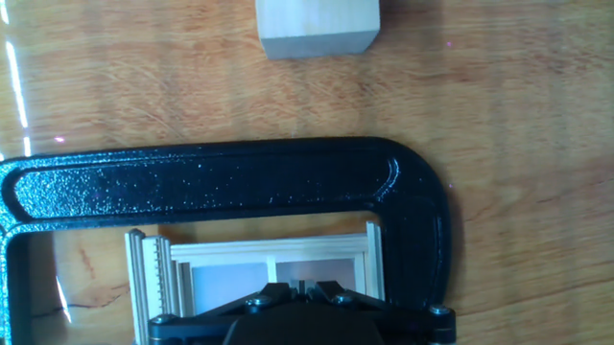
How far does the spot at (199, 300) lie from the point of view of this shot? It's roughly 27.2 centimetres from the lens.
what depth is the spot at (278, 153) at Looks like 25.9 centimetres.
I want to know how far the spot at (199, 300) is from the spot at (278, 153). Around 10.5 centimetres.
